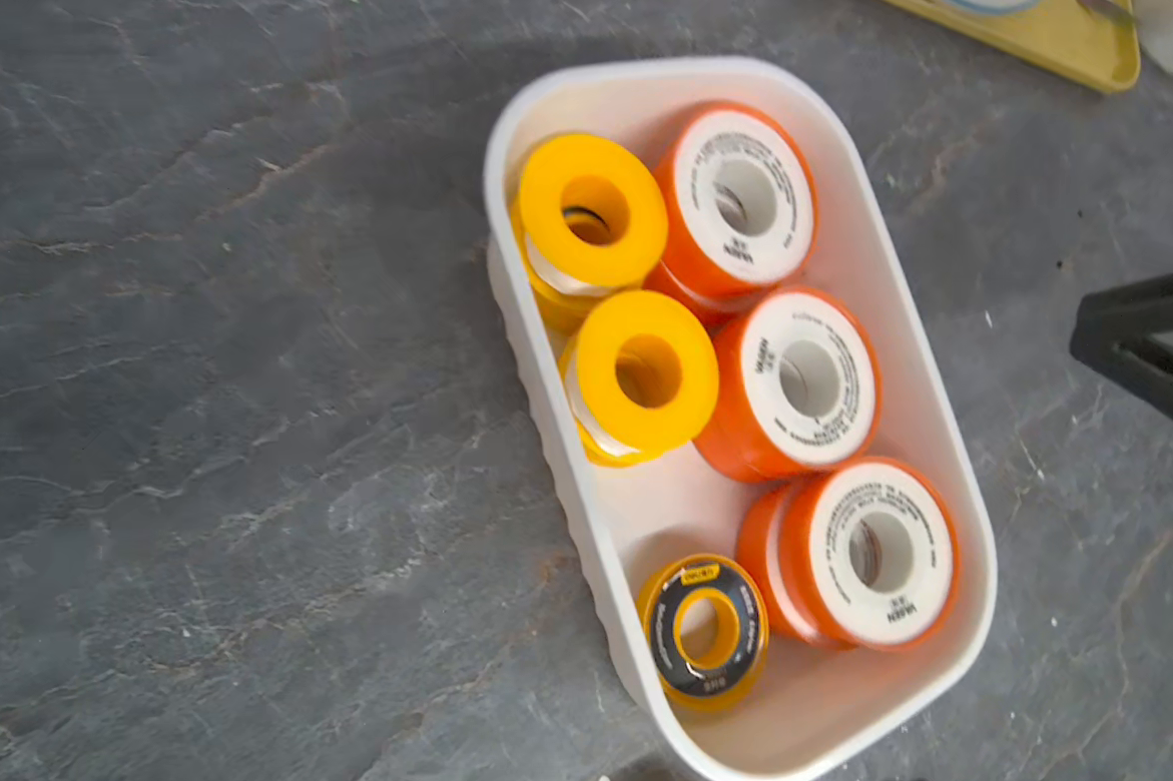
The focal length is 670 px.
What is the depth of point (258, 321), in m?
0.242
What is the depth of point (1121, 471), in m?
0.419
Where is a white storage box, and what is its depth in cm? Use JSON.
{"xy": [646, 514], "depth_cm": 28.4}
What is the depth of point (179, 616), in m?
0.217
